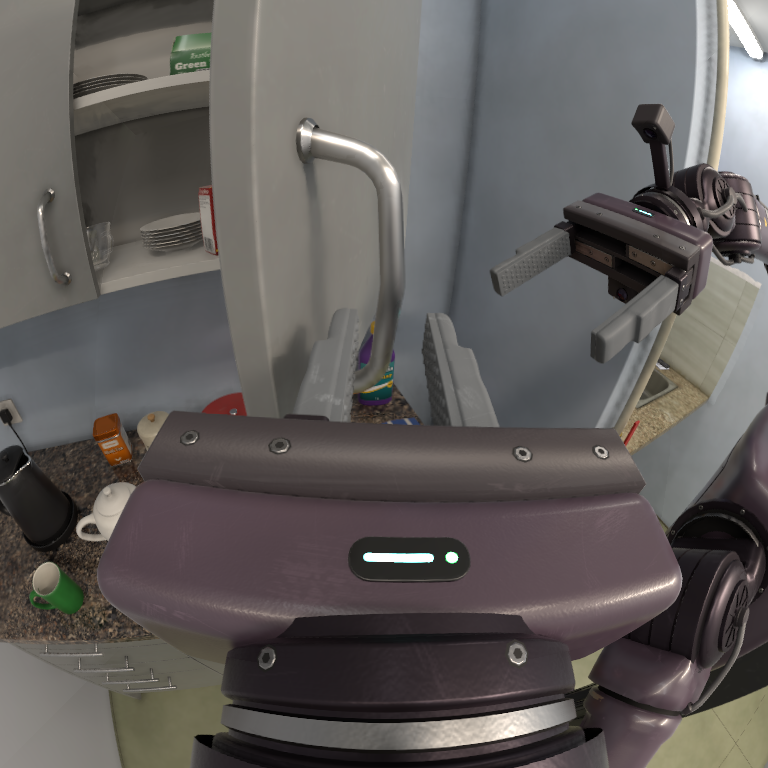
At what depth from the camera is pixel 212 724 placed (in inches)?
33.87

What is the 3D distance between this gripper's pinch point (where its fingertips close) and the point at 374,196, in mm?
182

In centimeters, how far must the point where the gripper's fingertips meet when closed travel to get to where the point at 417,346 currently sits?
101.0

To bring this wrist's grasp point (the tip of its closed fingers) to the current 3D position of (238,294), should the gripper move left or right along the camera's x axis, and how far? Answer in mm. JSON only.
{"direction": "left", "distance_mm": 57}

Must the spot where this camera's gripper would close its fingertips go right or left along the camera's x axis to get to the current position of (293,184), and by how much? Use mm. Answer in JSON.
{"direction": "left", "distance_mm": 39}

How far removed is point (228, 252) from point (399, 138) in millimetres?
346

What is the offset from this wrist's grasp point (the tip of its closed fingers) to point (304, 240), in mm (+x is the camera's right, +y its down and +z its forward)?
(-39, -41, -8)

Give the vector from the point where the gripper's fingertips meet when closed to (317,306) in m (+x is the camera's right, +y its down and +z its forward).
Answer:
(-0.038, -0.017, 0.028)

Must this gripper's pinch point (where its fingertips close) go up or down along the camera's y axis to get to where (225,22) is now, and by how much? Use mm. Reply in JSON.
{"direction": "up", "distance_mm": 90}

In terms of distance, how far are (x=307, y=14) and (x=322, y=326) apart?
161mm

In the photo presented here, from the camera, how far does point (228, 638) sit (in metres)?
0.044

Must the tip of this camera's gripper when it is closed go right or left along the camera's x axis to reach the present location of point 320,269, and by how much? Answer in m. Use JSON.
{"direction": "left", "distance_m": 0.036}

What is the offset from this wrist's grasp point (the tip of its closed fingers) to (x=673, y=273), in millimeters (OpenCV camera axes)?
(172, -43, 5)

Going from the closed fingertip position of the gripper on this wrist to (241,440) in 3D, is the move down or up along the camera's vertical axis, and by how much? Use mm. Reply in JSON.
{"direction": "down", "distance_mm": 36}

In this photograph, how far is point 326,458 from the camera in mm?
70

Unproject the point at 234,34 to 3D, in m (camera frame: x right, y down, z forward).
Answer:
(-0.047, -0.109, 0.071)

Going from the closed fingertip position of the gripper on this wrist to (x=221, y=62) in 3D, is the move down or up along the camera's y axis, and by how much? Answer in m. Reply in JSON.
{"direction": "up", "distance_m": 0.078}

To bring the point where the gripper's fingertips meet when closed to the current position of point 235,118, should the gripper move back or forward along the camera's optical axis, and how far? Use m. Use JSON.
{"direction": "back", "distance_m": 0.074}

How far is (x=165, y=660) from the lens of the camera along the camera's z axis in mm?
654
